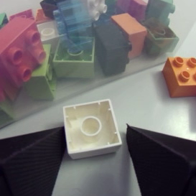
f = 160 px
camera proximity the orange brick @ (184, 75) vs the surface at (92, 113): The surface at (92, 113)
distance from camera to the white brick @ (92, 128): 9.7 centimeters
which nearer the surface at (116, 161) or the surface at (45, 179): The surface at (45, 179)
